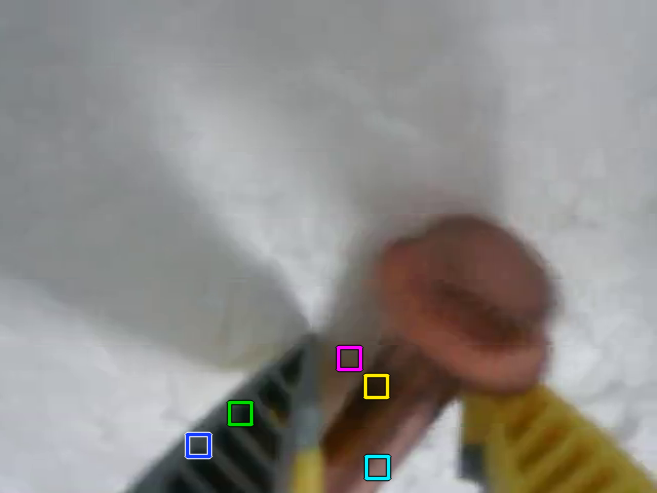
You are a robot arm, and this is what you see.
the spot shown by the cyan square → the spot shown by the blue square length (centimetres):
4
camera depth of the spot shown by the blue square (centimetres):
7
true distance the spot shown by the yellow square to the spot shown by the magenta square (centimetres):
2
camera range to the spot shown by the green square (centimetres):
8
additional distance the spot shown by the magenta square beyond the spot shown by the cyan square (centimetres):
3
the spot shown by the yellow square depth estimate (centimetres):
10
